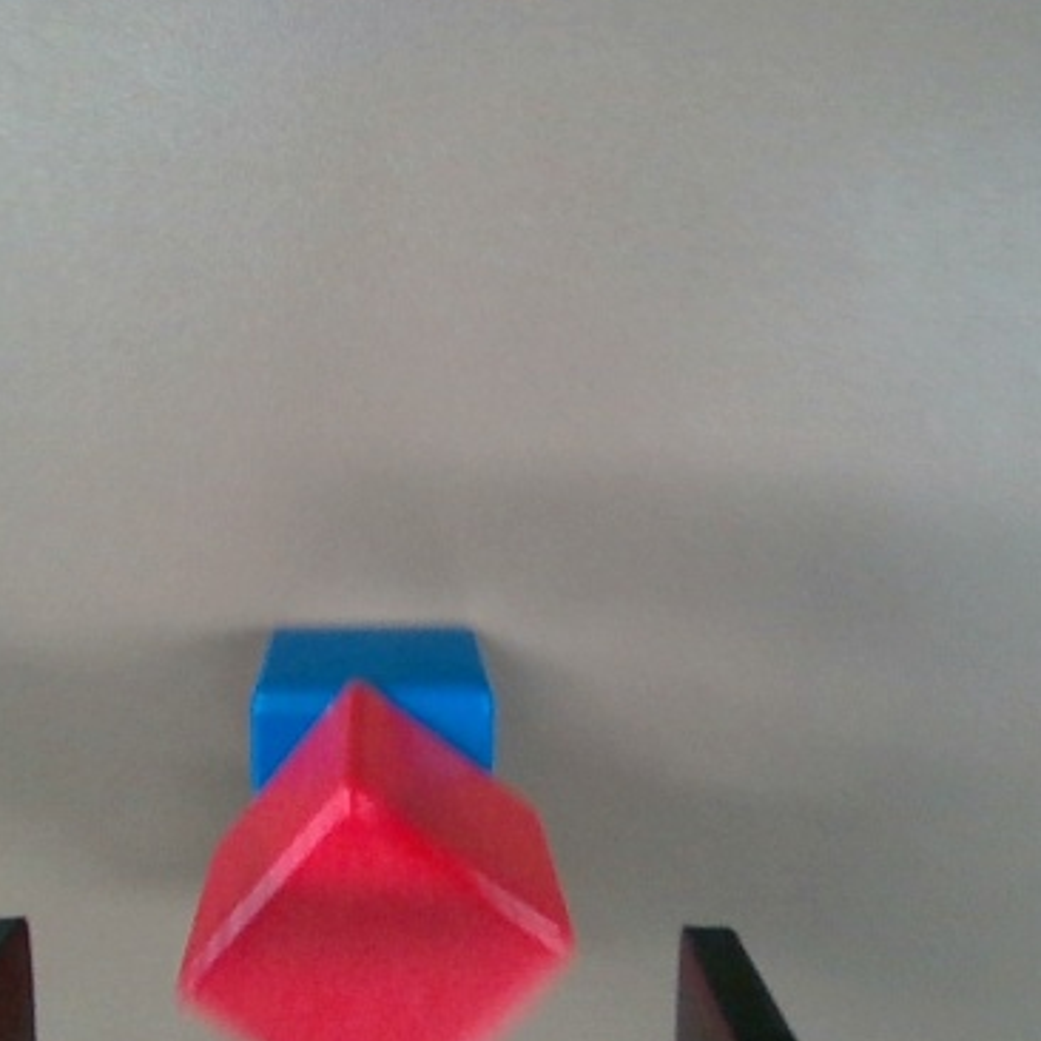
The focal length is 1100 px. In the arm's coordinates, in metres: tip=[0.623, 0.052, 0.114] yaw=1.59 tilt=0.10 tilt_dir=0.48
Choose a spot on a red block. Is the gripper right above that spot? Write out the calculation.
Red block: pixel (379, 942)
Going straight down, the gripper lands at: (368, 900)
Offset right in the picture ≈ 0.002 m
Offset up in the picture ≈ -0.008 m
Picture right, in the arm's axes = (cos(yaw), sin(yaw)) = (cos(1.59), sin(1.59)) = (-0.019, 1.000)
Picture up, in the arm's axes = (-sin(yaw), cos(yaw)) = (-1.000, -0.019)
Move = offset right × picture right + offset up × picture up = 0.002 × (-0.019, 1.000) + (-0.008) × (-1.000, -0.019) = (0.008, 0.002) m
Goal = tip + move = (0.623, 0.052) + (0.008, 0.002) = (0.631, 0.054) m
Distance to move = √(0.008² + 0.002²) = 0.008 m
Lined up (within 0.02 m)? 0.008 < 0.02, so yes
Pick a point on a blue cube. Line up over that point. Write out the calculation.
Blue cube: pixel (371, 652)
Going straight down, the gripper lands at: (368, 900)
Offset right in the picture ≈ 0.000 m
Offset up in the picture ≈ 0.019 m
Picture right, in the arm's axes = (cos(yaw), sin(yaw)) = (cos(1.59), sin(1.59)) = (-0.019, 1.000)
Picture up, in the arm's axes = (-sin(yaw), cos(yaw)) = (-1.000, -0.019)
Move = offset right × picture right + offset up × picture up = 0.000 × (-0.019, 1.000) + 0.019 × (-1.000, -0.019) = (-0.019, 0.000) m
Goal = tip + move = (0.623, 0.052) + (-0.019, 0.000) = (0.604, 0.052) m
Distance to move = √((-0.019)² + 0.000²) = 0.019 m
Already lined up (within 0.02 m)? 0.019 < 0.02, so yes
